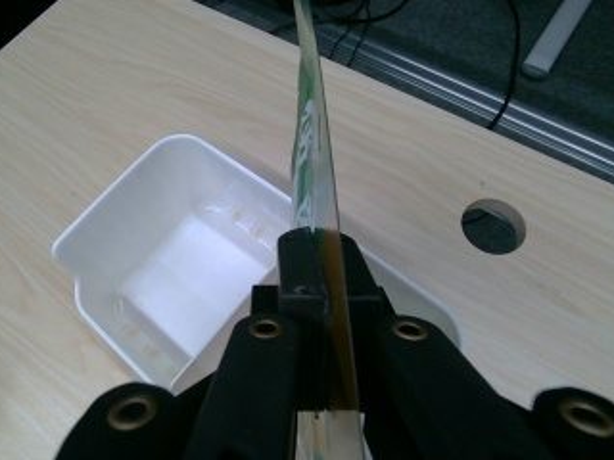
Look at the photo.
Estimate depth: pixel (545, 255). Use centimeters. A rough figure will do. Tell me briefly.
Pixel (545, 255) appears at a camera distance of 34cm.
How far back from the lens is the bin at (108, 215) in centimeters? A rough figure will do. Use a full sentence.
By my estimate, the bin at (108, 215) is 27cm from the camera.
How far is pixel (279, 357) away from the bin at (108, 215) in centimeters? A rough figure will do. Tell me briefly.
distance from pixel (279, 357) to the bin at (108, 215) is roughly 25cm
How far off is pixel (188, 158) from whoever took this picture in centimeters? A rough figure will do. Tell me briefly.
The camera is separated from pixel (188, 158) by 30cm.
Pixel (160, 298): more than 20cm from the lens or not?
yes
